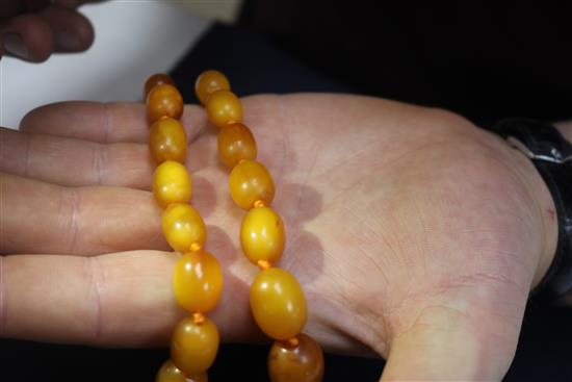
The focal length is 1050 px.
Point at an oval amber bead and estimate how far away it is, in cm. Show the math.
Position in the image: (278, 303)
Opposite edges: (267, 269), (288, 337)
Apparent size = √((288 − 267)² + (337 − 269)²) = 71 px
Actual size ≈ 2.3 cm
Depth = focal length × actual size ÷ apparent size = 1050 × 2.3 ÷ 71 = 34.0 cm
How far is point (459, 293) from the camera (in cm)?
33.5
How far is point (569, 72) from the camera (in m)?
0.484
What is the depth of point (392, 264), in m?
0.352
